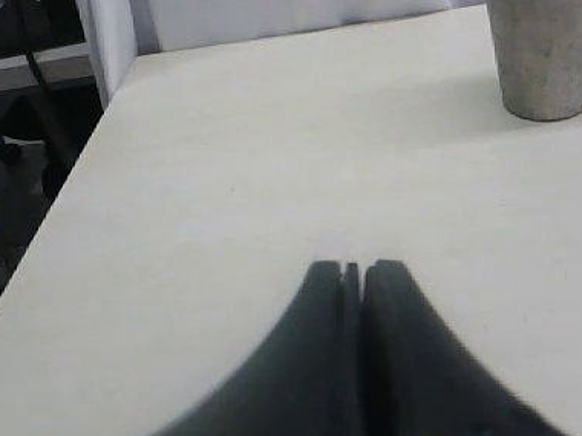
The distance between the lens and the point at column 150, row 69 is 68.5cm.
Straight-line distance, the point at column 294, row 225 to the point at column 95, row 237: 13.0cm.
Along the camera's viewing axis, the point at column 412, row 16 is 65.9cm out.
